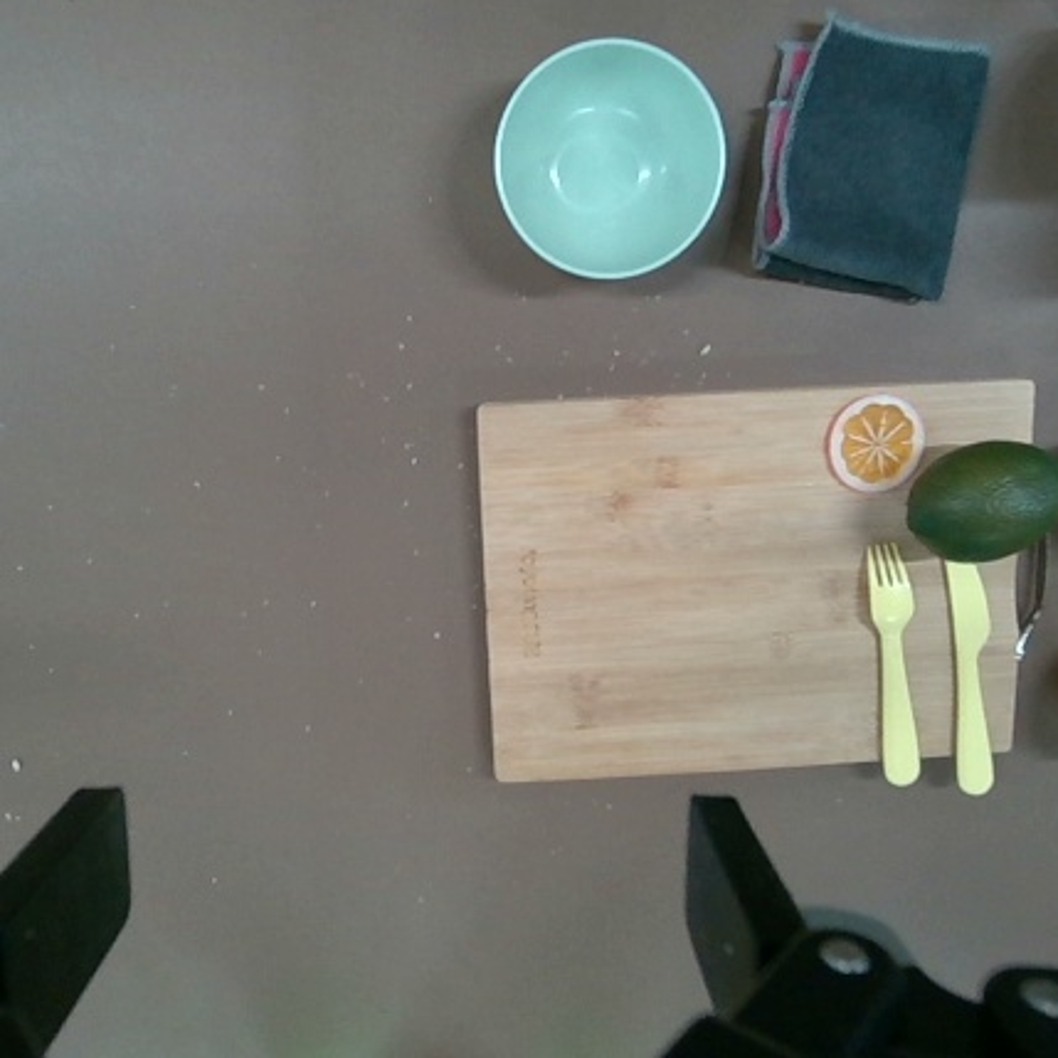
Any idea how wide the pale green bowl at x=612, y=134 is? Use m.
Just about 0.119 m.
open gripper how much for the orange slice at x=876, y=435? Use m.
About 0.057 m, judging by the image.
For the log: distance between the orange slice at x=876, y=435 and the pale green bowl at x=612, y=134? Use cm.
Roughly 23.0 cm in a straight line.
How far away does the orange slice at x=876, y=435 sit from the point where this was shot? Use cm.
It's about 55.5 cm away.
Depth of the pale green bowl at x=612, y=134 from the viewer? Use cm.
52.1 cm.
